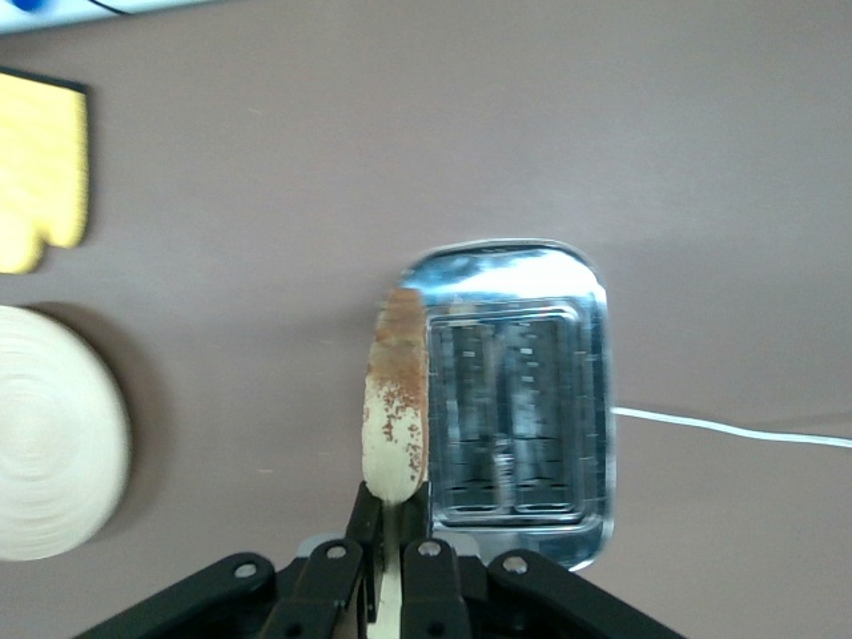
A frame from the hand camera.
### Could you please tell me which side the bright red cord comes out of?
The cord is white, and it's on the right.

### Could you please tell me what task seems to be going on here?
The gripper seems to be moving a long cream-and-brown item at the side of a toaster.

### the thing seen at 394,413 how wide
0.7 inches

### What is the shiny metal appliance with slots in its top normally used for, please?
It is normally used for browning slices of bread.

